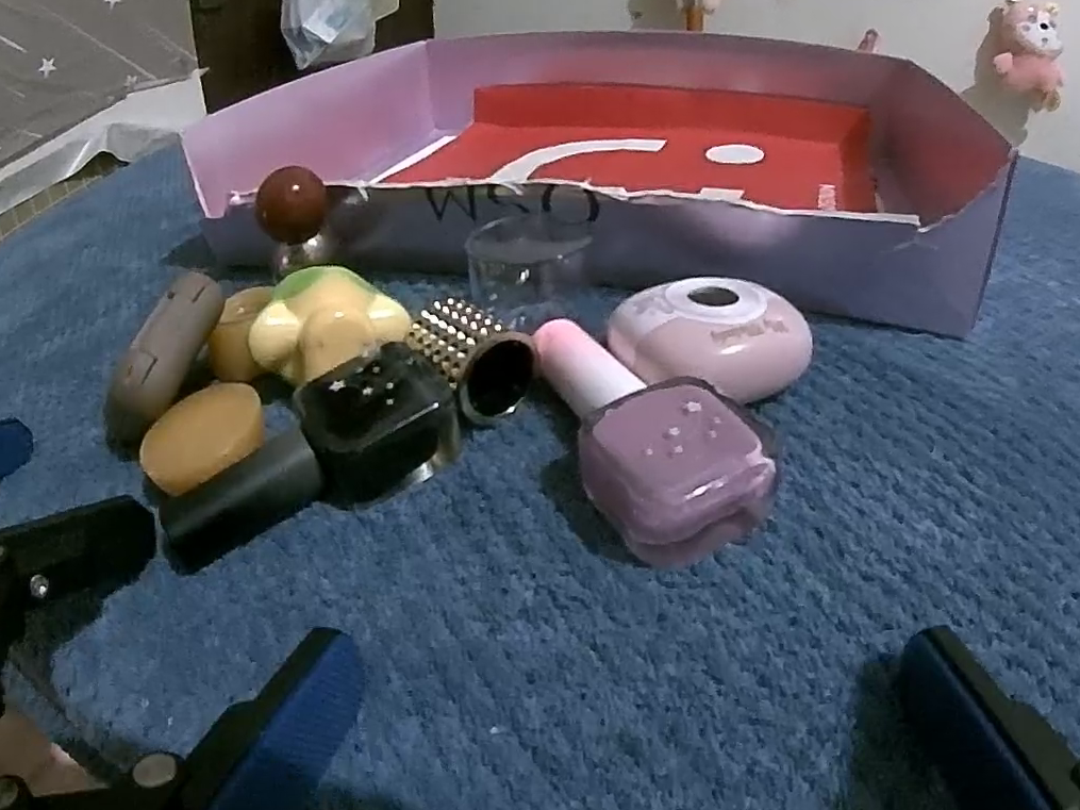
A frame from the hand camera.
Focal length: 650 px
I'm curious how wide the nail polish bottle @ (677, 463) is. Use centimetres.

3.5 cm wide.

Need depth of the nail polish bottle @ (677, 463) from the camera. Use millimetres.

Close to 129 mm.

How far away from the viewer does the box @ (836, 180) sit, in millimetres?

I'd estimate 305 mm.

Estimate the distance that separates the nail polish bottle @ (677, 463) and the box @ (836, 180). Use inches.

It comes to 9.7 in.

